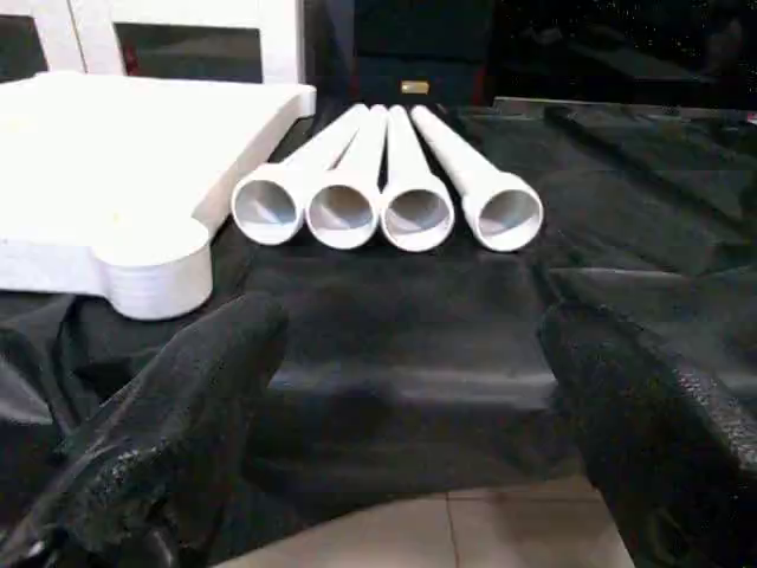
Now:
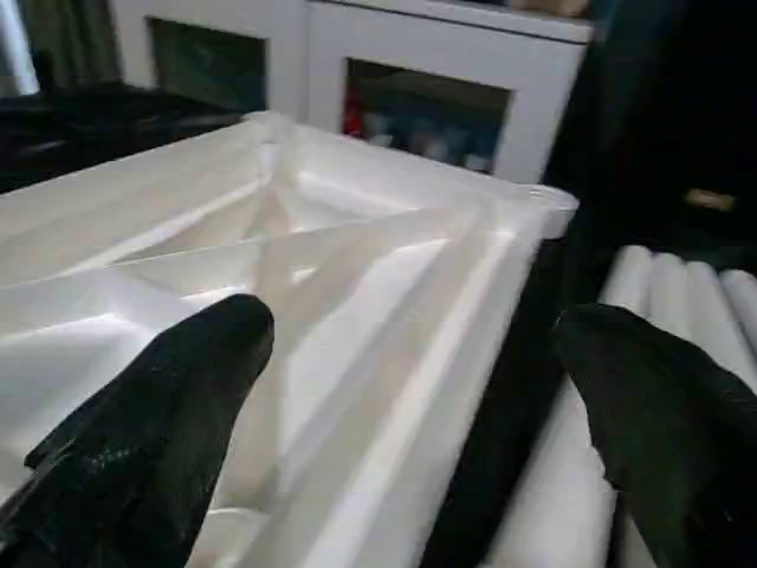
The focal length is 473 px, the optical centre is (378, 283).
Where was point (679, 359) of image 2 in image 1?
on the gripper
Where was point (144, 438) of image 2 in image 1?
on the gripper
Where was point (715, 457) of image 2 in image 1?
on the gripper
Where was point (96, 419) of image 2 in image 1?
on the gripper
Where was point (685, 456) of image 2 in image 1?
on the gripper
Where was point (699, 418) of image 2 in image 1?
on the gripper
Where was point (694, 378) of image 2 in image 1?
on the gripper
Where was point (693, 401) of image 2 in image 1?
on the gripper
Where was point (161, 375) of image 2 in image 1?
on the gripper
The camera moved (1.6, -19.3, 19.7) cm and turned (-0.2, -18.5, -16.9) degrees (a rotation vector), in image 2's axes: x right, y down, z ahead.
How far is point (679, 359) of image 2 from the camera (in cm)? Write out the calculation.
Same point in image 1: it moves with the camera, so can't triangulate
Estimated depth ≈ 7.4 cm
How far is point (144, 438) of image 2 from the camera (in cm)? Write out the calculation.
Same point in image 1: it moves with the camera, so can't triangulate
Estimated depth ≈ 6.0 cm
